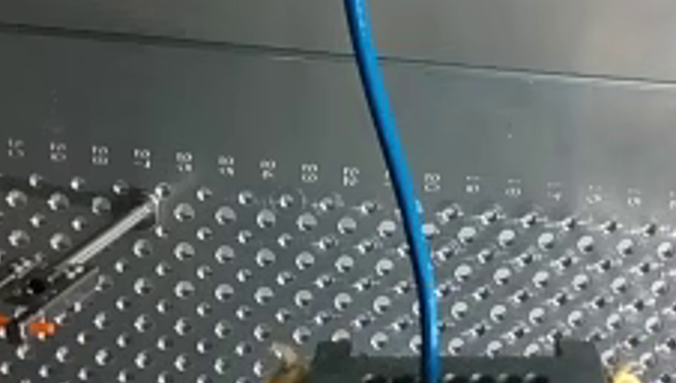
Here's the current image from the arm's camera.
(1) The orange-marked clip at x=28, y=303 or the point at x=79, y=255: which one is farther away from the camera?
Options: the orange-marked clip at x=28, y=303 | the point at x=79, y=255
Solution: the point at x=79, y=255
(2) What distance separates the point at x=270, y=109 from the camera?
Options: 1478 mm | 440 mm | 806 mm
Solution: 440 mm
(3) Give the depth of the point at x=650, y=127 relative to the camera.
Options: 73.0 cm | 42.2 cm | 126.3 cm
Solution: 42.2 cm
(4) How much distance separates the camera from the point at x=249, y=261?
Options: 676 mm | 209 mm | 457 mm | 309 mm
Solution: 457 mm
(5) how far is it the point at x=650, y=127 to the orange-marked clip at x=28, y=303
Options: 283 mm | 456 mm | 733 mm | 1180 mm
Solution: 283 mm
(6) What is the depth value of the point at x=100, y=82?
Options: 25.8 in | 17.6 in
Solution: 17.6 in
